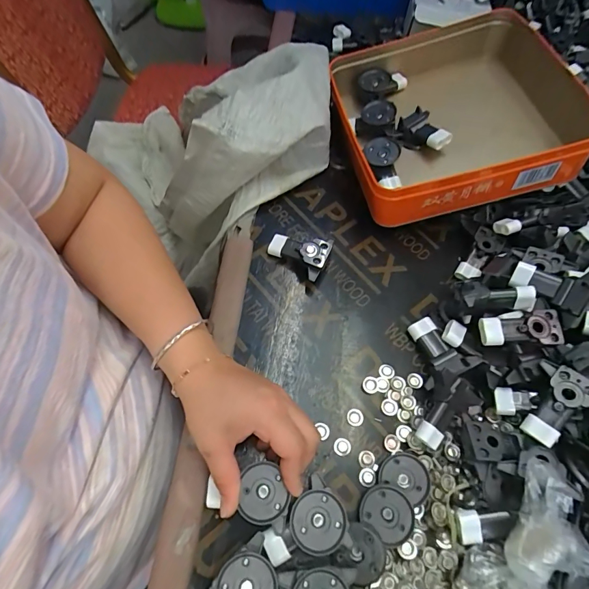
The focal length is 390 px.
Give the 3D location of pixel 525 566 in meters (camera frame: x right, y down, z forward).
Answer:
(0.161, 0.190, 0.268)

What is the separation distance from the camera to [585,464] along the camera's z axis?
12.42 inches

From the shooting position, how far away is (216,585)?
27.2cm

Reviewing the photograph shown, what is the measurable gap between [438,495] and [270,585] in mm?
155

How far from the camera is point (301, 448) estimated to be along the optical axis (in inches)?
11.52

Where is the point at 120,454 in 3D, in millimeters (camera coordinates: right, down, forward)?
(-133, 123, 295)

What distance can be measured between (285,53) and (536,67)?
0.953 ft

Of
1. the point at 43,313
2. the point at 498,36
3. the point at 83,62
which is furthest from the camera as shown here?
the point at 83,62

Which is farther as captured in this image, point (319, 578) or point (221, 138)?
point (221, 138)

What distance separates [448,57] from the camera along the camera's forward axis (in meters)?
0.53

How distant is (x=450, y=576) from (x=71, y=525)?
0.28 meters

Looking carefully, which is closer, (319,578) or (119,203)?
(319,578)

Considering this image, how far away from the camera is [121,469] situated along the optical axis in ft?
0.96

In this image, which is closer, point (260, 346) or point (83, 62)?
point (260, 346)

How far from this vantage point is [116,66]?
99.6cm

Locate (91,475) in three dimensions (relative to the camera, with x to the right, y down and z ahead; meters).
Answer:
(-0.147, 0.131, 0.279)

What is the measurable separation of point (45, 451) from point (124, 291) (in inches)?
5.52

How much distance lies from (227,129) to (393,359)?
288 millimetres

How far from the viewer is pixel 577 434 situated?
1.074 ft

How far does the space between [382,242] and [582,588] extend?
34.4cm

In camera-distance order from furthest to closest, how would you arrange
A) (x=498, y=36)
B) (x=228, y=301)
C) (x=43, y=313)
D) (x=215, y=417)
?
(x=498, y=36) → (x=228, y=301) → (x=215, y=417) → (x=43, y=313)

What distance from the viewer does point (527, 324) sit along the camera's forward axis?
34.8 cm

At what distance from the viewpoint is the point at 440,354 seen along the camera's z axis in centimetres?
37.5
